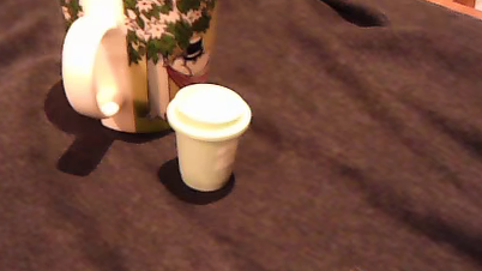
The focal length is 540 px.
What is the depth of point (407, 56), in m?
0.358
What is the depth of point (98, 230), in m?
0.236
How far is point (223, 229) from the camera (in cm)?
24.0
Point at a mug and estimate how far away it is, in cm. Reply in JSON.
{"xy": [130, 13], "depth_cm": 24.5}
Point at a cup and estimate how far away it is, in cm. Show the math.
Position in the image: (210, 115)
Edges: (184, 183), (218, 85)
Size in pixels = sqrt((218 - 184)^2 + (183 - 85)^2) = 104 px
Physical size: about 4.9 cm
Depth = focal length * physical size / size in pixels = 540 * 4.9 / 104 = 25.4 cm
